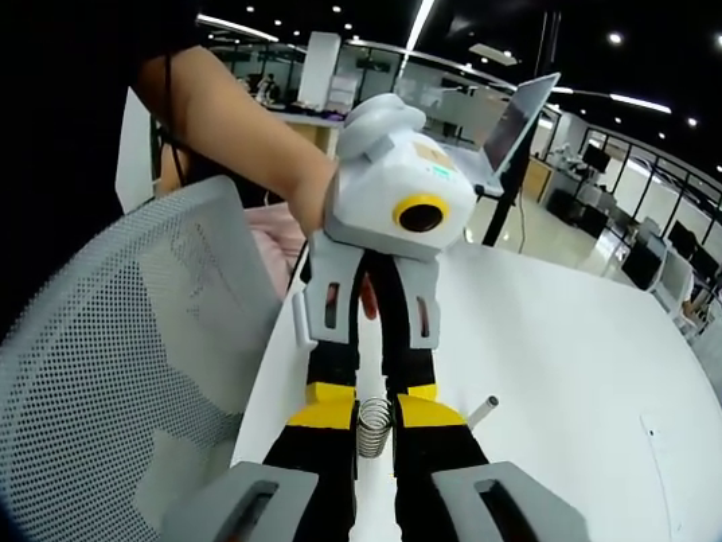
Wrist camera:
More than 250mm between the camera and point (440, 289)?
yes
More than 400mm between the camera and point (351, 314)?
no
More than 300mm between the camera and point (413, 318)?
no
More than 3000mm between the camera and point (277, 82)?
yes
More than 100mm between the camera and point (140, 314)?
yes
